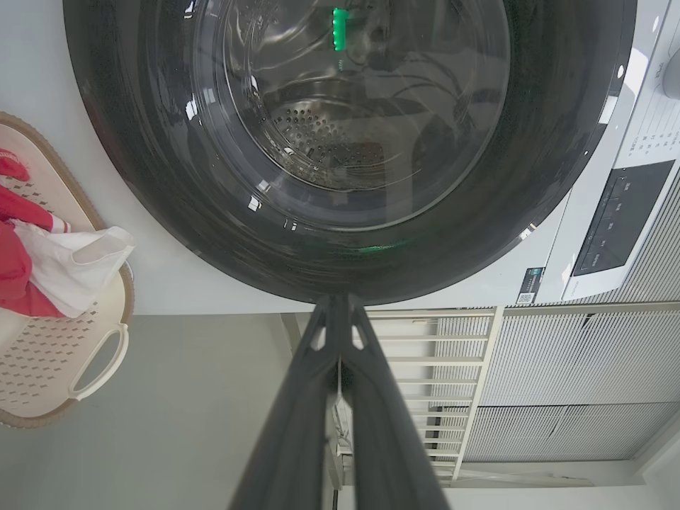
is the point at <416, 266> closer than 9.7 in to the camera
nope
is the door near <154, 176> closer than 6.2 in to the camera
nope
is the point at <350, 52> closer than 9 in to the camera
nope
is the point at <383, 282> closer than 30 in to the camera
yep
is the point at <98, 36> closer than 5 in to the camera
nope
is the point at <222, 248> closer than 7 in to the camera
nope
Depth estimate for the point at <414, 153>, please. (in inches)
The depth is 15.5 in.
